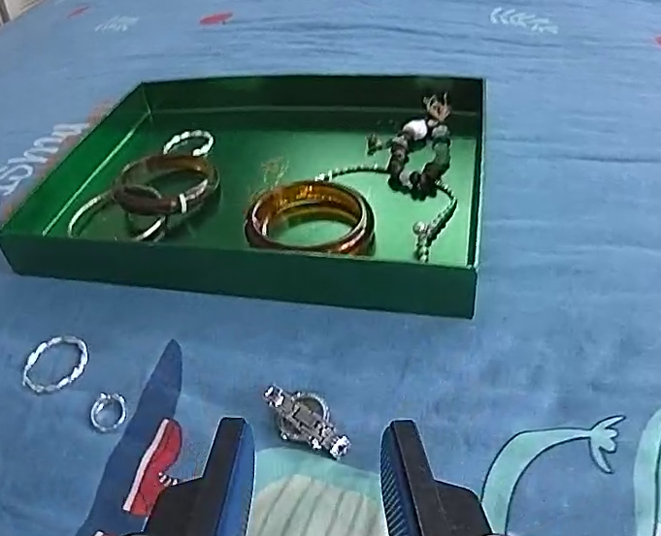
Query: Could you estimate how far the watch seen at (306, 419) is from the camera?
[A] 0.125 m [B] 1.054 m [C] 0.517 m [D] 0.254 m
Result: D
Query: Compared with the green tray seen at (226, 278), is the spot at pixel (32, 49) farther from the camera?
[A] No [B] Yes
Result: B
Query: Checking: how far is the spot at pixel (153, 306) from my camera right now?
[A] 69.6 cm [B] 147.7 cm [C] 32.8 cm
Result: C
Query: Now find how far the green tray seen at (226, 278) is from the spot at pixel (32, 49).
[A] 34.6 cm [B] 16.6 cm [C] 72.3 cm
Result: C
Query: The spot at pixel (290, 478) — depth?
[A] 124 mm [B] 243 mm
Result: B
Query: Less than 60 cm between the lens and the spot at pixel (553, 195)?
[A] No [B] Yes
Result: B
